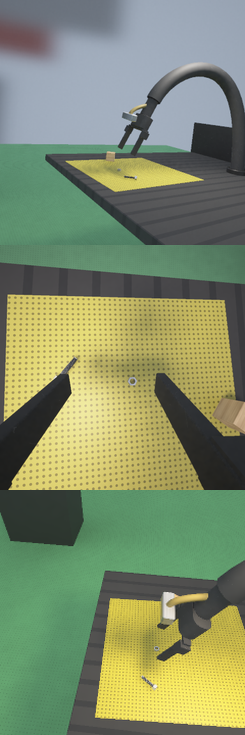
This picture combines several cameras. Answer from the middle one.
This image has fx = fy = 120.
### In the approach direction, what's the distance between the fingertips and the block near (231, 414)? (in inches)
1.6 inches

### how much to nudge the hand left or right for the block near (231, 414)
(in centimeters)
Right by 17.3 centimeters

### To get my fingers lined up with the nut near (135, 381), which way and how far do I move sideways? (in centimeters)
Right by 3.1 centimeters

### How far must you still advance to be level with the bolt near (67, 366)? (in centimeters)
7.1 centimeters

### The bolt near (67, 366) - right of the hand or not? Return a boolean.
False

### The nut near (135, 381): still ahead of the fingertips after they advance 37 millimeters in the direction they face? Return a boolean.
True

